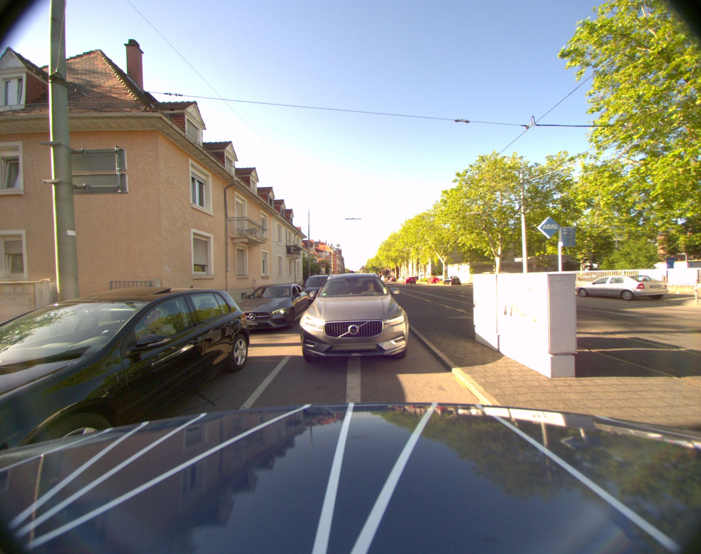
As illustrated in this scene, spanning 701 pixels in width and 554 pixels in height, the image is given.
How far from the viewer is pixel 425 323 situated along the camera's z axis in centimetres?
804

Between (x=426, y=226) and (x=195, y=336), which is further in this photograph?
(x=426, y=226)

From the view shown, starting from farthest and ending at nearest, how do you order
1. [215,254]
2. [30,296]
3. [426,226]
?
[426,226]
[215,254]
[30,296]

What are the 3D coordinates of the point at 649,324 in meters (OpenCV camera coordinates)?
(8.41, 1.26, 6.96)

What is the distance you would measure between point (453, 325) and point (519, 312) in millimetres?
4027

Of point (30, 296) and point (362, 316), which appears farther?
point (30, 296)

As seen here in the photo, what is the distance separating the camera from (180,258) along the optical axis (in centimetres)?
1035

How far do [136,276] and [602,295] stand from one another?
2429cm

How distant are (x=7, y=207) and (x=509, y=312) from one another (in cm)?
1655

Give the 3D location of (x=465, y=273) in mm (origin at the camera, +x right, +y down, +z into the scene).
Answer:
(20960, -1248, 45242)

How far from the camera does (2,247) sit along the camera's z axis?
9431 mm

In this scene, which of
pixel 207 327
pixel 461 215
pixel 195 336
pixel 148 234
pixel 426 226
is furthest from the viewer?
pixel 426 226

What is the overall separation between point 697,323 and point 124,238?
18790 mm

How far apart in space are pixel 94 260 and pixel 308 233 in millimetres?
30273

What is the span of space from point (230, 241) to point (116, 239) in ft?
18.3

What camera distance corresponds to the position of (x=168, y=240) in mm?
9730

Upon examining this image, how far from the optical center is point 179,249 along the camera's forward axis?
10347 mm

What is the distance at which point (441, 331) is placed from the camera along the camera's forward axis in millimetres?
6857

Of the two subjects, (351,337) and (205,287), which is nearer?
(351,337)

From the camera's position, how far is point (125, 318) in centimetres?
266

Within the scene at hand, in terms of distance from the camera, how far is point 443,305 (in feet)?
40.4

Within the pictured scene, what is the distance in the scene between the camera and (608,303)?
13.4 meters

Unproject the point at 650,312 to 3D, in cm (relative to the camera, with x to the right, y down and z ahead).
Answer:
(1159, 126, 956)
